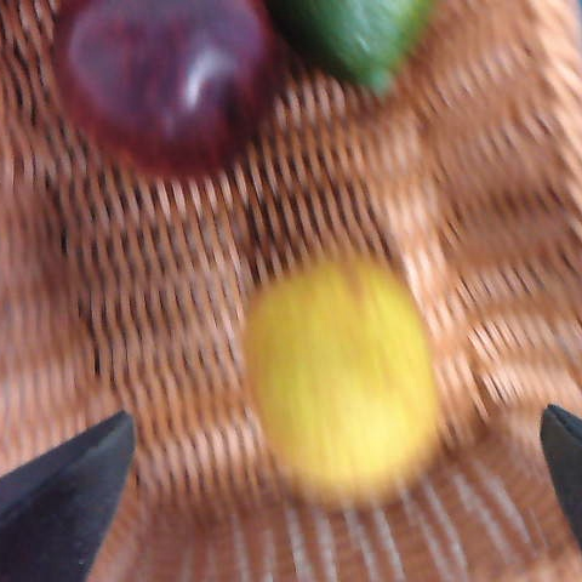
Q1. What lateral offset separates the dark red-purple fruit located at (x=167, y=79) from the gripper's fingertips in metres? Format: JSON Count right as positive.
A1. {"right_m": -0.044}

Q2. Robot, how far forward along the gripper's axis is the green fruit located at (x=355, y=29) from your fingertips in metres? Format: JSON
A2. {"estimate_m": 0.066}

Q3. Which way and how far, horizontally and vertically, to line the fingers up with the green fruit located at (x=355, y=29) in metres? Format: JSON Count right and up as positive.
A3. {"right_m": 0.003, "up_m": 0.086}

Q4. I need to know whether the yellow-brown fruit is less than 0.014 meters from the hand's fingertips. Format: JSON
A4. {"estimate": false}

